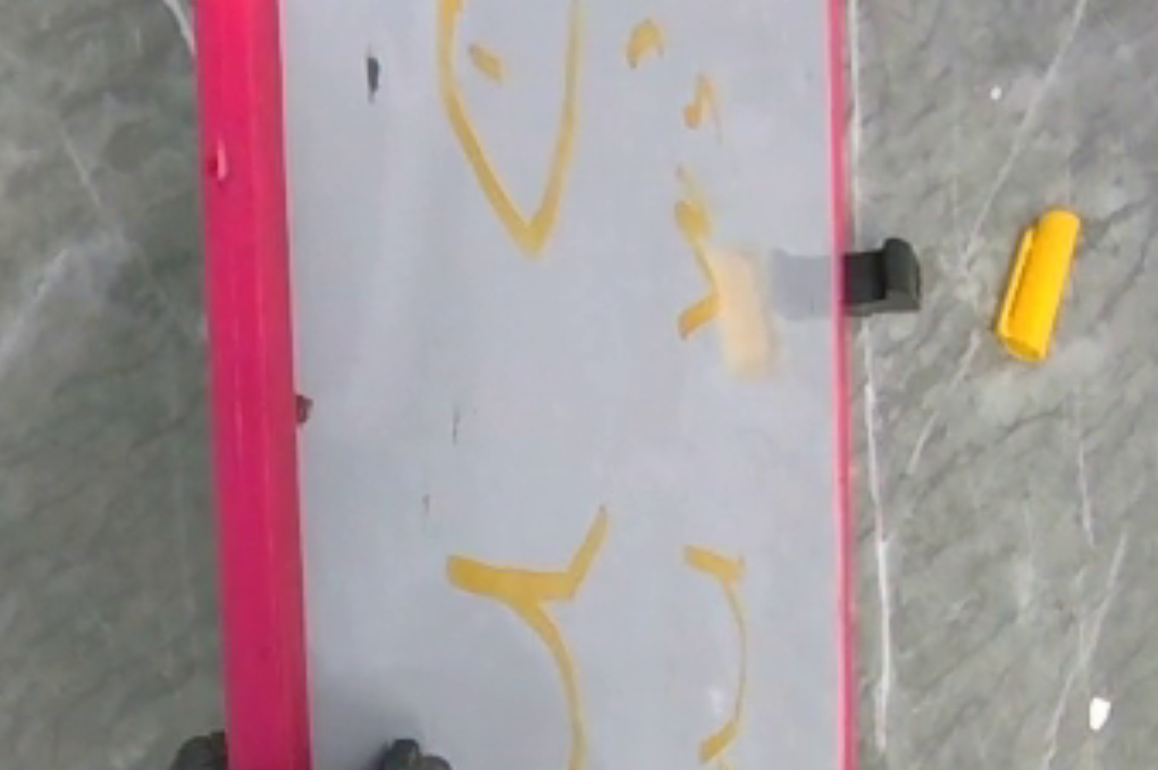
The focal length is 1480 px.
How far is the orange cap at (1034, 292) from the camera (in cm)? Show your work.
Physical size ≈ 4.5 cm
Endpoints: (1016, 359), (1058, 208)
Size in pixels = √((1058 − 1016)² + (359 − 208)²) = 157 px
Distance = focal length × physical size / size in pixels = 1480 × 4.5 / 157 = 42.4 cm
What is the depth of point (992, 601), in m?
0.418
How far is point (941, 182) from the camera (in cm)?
40.3
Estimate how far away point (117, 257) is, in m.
0.320
